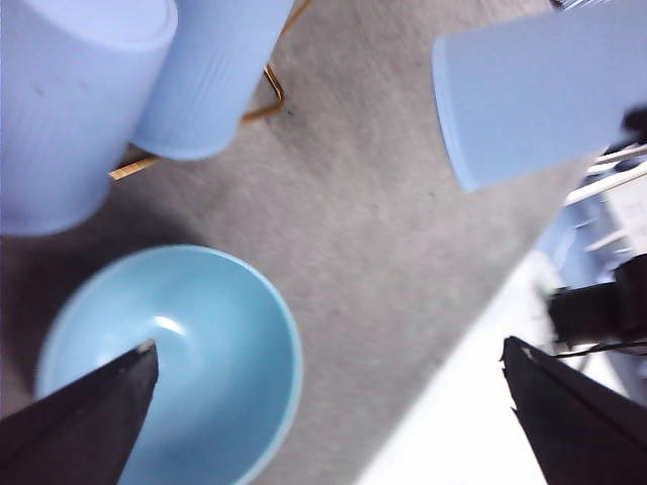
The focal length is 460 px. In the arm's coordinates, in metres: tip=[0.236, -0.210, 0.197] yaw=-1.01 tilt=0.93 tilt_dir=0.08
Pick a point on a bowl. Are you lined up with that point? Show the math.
Bowl: at (193, 345)
Spot straight below the gripper: (170, 407)
Gap right in the image ~ 0.007 m
Gap up in the image ~ 0.034 m
Image right, in the arm's axes = (cos(yaw), sin(yaw)) = (cos(-1.01), sin(-1.01)) = (0.532, -0.847)
Image up, in the arm's axes = (-sin(yaw), cos(yaw)) = (0.847, 0.532)
Move = gap right * image right + gap up * image up = 0.007 * (0.532, -0.847) + 0.034 * (0.847, 0.532) = (0.033, 0.012) m
Goal = tip + move = (0.236, -0.210) + (0.033, 0.012) = (0.269, -0.198) m
Distance to move = sqrt(0.033**2 + 0.012**2) = 0.035 m
Lined up (within 0.02 m)? 0.035 >= 0.02, so no
